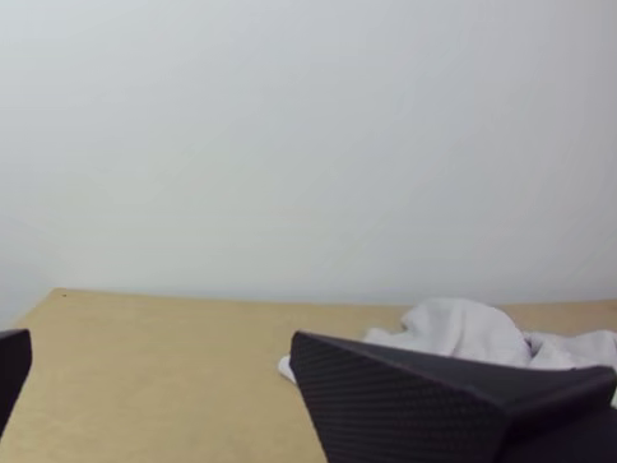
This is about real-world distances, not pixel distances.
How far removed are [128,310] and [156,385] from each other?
175 mm

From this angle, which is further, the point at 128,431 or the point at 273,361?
the point at 273,361

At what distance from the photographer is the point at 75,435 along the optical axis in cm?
25.8

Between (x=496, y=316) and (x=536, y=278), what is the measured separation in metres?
0.296

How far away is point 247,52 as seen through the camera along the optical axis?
0.517m

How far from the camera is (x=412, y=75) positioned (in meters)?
0.566

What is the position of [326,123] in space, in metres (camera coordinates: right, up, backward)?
(0.028, 0.136, -0.556)

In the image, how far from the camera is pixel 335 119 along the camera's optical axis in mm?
558

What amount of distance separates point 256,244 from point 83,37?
1.157 feet

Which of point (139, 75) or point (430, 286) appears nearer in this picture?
point (139, 75)

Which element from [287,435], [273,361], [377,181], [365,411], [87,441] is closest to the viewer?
[365,411]

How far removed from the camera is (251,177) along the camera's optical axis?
552 mm

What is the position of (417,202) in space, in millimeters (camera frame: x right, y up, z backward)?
(155, 39, -604)

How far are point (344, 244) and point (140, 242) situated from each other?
27.0cm

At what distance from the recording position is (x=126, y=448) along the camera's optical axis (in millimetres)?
260

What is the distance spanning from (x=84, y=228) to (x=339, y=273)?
0.347 metres

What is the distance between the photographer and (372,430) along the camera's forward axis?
0.255ft

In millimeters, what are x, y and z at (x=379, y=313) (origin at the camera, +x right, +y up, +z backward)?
(97, -104, -571)

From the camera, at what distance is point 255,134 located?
0.541 metres

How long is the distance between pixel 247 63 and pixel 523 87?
42.6 centimetres

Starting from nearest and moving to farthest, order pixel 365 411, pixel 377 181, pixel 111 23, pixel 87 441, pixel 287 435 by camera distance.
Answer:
pixel 365 411, pixel 87 441, pixel 287 435, pixel 111 23, pixel 377 181

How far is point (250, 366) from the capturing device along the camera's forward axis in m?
0.404

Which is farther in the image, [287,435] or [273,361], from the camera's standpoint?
[273,361]
